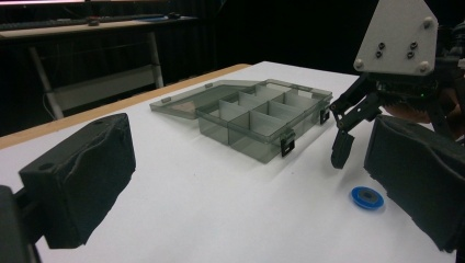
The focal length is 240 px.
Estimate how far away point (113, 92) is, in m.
1.686
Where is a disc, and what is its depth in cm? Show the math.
Position in the image: (367, 197)
Edges: (351, 198), (382, 198)
Size in the image = 382 - 351 = 31 px
Physical size ~ 3.0 cm
Depth = focal length * physical size / size in the image = 240 * 3.0 / 31 = 23.2 cm
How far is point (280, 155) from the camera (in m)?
0.320
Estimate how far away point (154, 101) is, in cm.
50.4
